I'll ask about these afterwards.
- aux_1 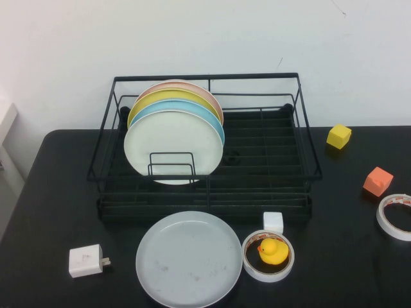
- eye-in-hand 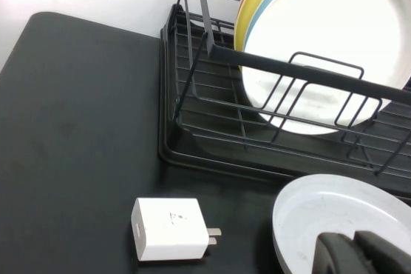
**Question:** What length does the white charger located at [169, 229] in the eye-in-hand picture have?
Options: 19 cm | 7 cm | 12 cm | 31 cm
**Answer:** 7 cm

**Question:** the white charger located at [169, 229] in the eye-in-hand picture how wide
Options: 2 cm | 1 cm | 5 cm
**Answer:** 5 cm

